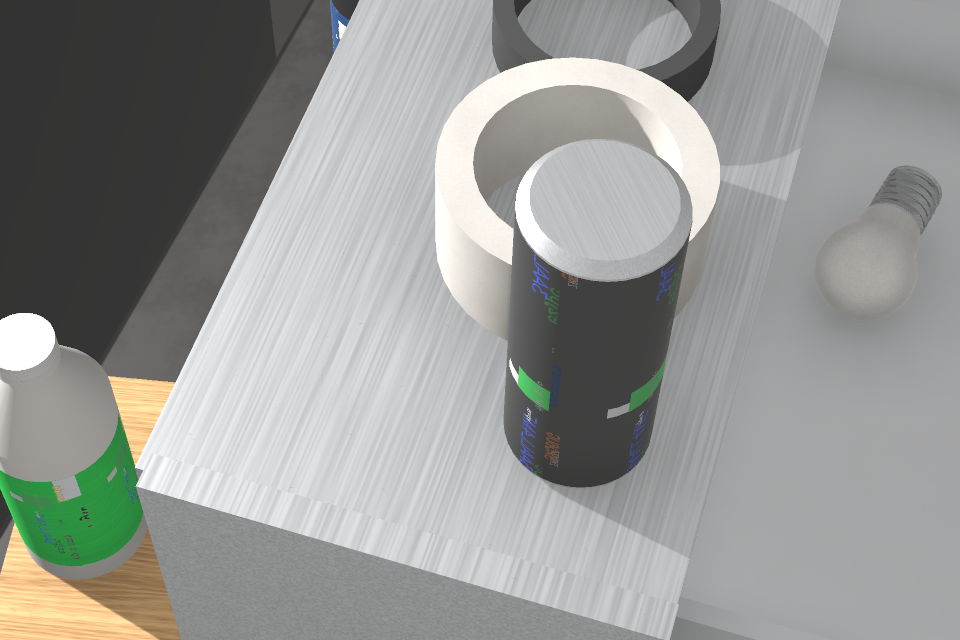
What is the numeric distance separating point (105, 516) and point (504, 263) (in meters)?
0.32

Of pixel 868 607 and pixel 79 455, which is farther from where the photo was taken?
pixel 79 455

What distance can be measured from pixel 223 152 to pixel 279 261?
389mm

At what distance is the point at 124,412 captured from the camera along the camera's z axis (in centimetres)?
94.9

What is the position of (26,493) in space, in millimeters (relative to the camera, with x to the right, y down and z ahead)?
(-210, 80, 822)

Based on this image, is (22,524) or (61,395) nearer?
(61,395)

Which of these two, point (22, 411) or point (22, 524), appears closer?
point (22, 411)

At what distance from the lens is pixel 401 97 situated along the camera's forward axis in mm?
724

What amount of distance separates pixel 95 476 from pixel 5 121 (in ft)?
2.27

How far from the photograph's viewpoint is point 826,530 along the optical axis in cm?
70.8

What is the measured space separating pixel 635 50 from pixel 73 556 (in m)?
0.37

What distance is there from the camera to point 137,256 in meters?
1.80

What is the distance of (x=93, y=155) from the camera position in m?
1.62

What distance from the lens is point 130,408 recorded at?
3.118 feet

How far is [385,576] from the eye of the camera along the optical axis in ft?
2.03

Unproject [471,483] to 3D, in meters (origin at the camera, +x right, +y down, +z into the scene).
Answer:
(-0.003, 0.057, 0.625)

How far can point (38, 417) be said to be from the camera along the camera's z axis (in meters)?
0.79
